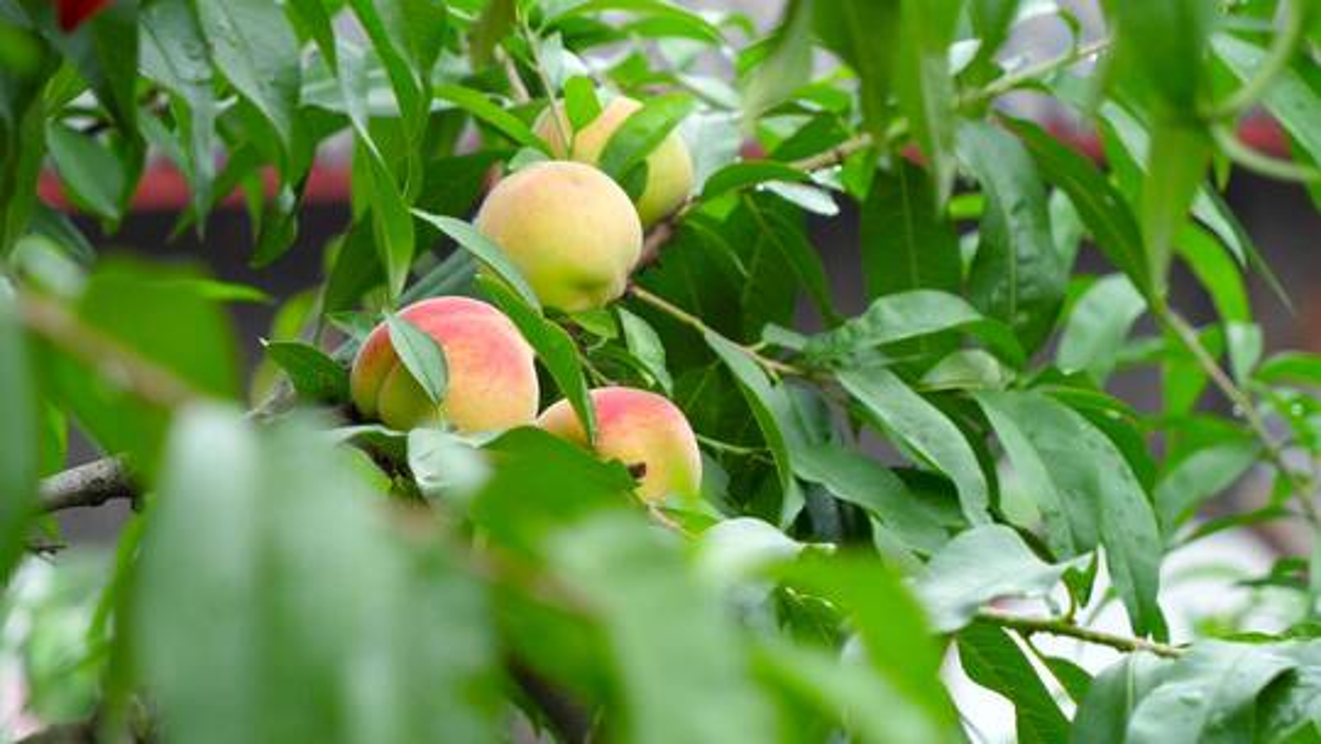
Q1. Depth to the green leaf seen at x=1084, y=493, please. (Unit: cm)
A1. 125.9

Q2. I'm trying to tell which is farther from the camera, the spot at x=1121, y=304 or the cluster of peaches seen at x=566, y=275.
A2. spot at x=1121, y=304

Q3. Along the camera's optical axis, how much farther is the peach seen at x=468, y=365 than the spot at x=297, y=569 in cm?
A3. 44.4

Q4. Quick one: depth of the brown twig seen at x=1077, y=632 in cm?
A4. 108.1

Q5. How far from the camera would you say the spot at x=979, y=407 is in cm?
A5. 131.3

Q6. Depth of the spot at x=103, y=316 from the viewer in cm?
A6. 72.4

